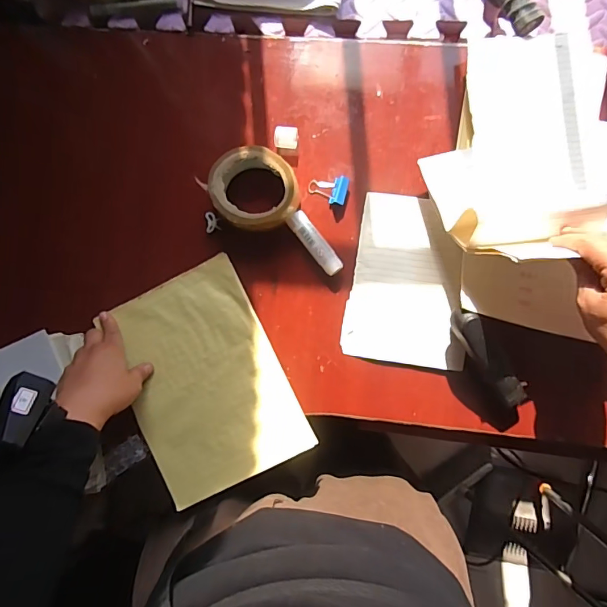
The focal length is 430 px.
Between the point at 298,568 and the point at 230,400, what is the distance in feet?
0.752

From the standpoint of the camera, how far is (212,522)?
0.485 metres

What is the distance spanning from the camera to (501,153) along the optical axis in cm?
50.6

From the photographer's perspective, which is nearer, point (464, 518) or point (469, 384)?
point (469, 384)

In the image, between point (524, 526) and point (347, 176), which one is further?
point (524, 526)

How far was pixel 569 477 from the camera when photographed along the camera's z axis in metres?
1.087

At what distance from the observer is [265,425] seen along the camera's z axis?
52.1 cm

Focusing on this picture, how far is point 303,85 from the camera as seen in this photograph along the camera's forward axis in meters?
0.544

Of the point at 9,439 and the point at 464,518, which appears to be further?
the point at 464,518

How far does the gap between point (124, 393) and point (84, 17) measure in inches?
19.65

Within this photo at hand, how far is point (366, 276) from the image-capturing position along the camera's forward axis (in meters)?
0.523

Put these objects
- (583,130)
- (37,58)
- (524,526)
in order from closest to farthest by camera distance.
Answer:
(583,130)
(37,58)
(524,526)

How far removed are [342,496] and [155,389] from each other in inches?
10.08

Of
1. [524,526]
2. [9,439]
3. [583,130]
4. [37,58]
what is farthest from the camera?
[524,526]

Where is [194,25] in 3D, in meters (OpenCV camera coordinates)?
(-0.141, -0.359, 0.560)

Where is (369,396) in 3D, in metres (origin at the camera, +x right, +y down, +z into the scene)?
(0.079, 0.110, 0.514)

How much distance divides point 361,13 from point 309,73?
0.099 m

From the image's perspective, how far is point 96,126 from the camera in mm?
581

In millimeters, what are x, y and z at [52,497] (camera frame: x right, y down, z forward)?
(-196, 151, 338)

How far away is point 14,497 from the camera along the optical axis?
31.9 centimetres

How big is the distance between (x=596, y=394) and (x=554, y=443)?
0.240ft

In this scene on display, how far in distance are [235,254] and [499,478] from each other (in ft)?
3.350

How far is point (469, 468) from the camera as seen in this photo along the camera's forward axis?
117.3cm
